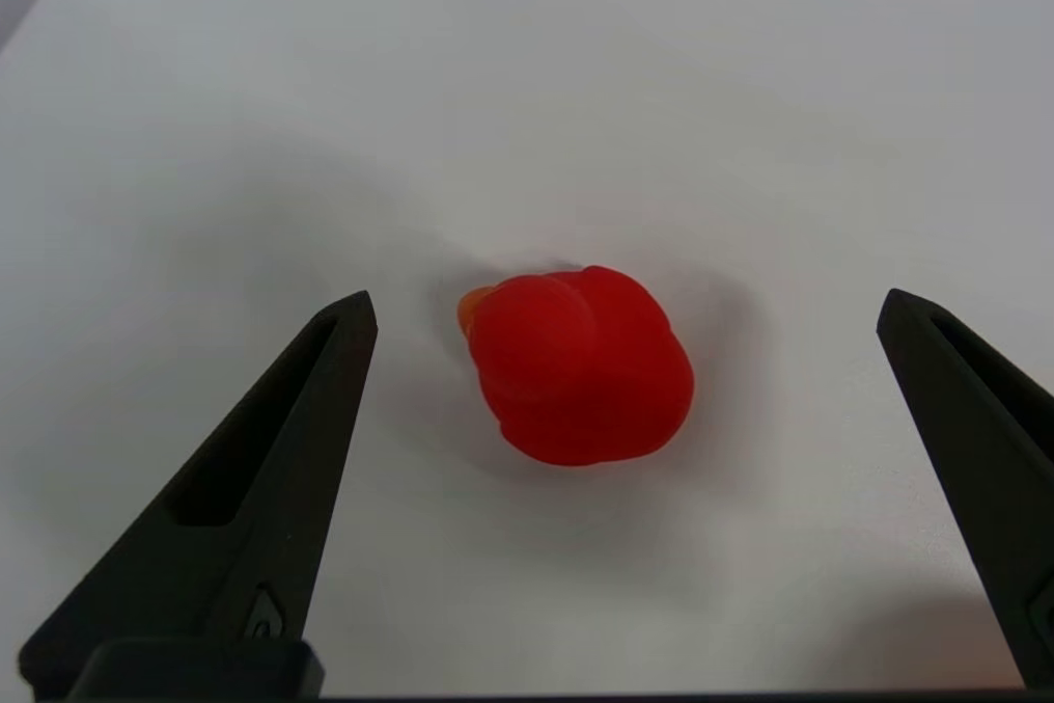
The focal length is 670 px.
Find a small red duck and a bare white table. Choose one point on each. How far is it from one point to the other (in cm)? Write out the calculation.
Small red duck: pixel (580, 370), depth ≈ 13.7 cm
Bare white table: pixel (844, 115), depth ≈ 17.7 cm
Difference in the image plane ≈ 9.6 cm
Depth difference = 17.7 - 13.7 = 4.0 cm
Straight-line distance = √(difference in the image plane² + depth difference²) = √(9.6² + 4.0²) = 10.4 cm
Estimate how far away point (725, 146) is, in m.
0.179
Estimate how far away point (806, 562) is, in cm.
16.0
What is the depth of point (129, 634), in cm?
6.1
